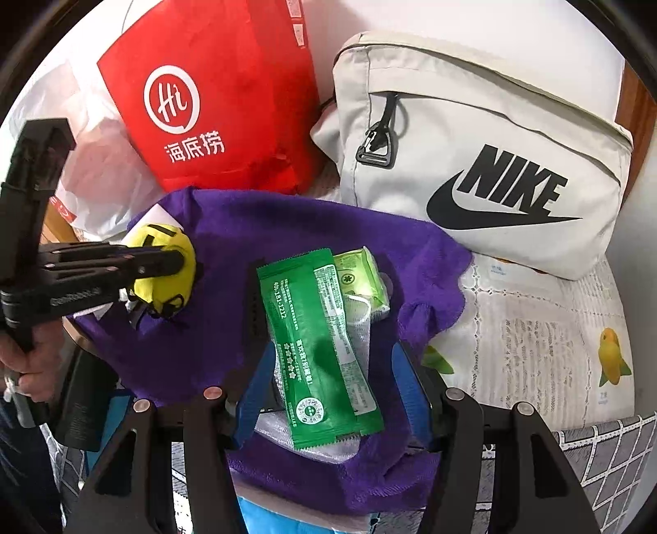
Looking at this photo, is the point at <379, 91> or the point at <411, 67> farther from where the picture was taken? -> point at <379, 91>
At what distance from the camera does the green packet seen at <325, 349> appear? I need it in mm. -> 147
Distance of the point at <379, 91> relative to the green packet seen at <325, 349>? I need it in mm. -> 197
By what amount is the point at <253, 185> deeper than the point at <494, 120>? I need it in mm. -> 123
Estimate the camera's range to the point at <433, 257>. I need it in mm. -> 172
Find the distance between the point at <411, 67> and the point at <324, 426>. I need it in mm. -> 254
